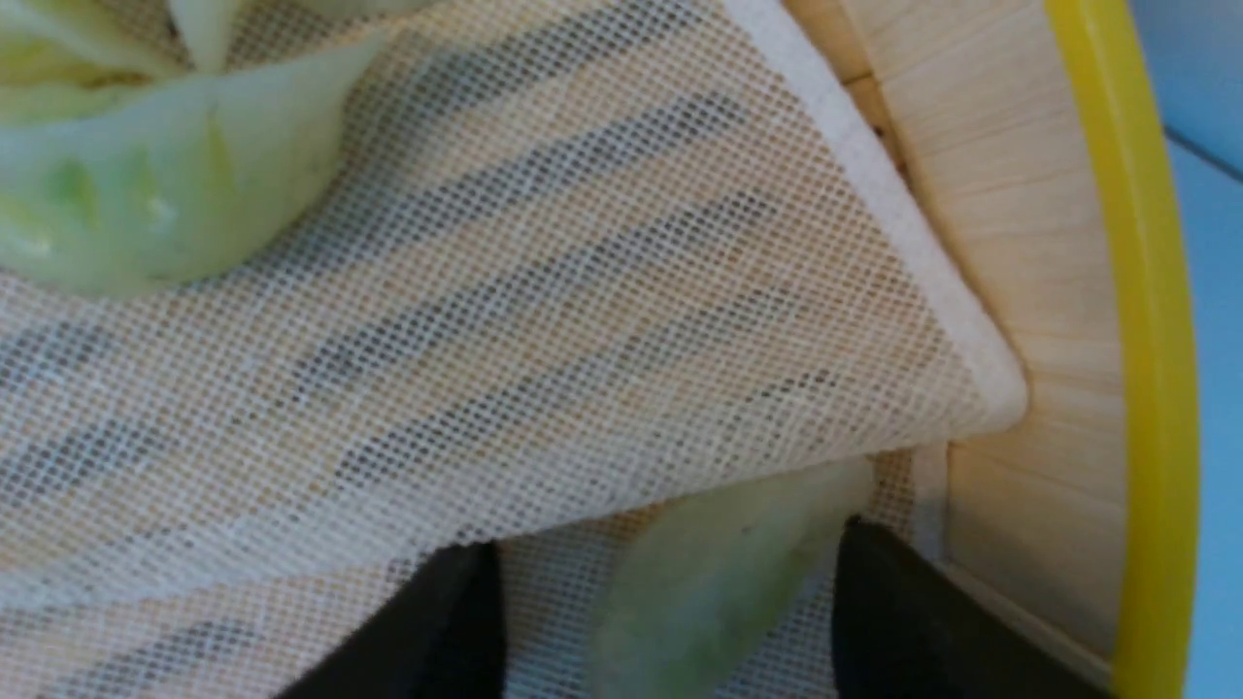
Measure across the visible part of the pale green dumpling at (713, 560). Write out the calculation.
True span: about 2.2 cm
Endpoints: (661, 508), (777, 624)
Span in pixels = sqrt((777 - 661)^2 + (624 - 508)^2) = 164 px
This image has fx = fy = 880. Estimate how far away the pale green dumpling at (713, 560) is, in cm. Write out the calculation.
Depth = focal length * true span / span in pixels = 880 * 2.2 / 164 = 11.8 cm
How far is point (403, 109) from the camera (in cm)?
11.1
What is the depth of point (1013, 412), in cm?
11.1
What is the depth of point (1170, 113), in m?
0.16
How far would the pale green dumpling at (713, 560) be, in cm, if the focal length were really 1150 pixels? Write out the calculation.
Depth = focal length * true span / span in pixels = 1150 * 2.2 / 164 = 15.4 cm
